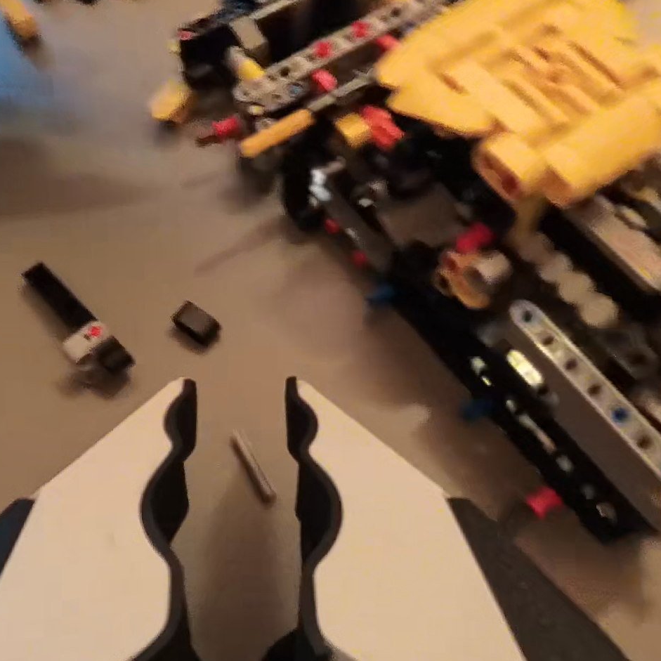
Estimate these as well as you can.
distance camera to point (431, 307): 18 cm
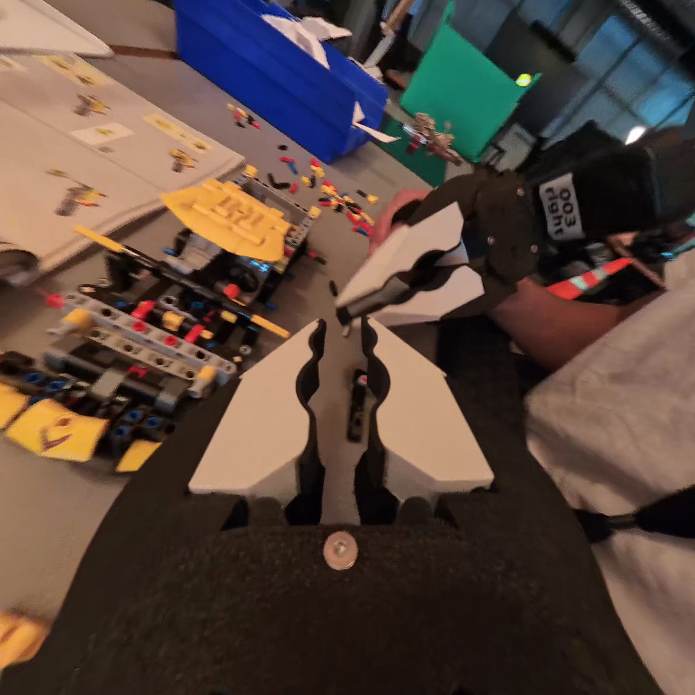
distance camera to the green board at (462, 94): 109 cm
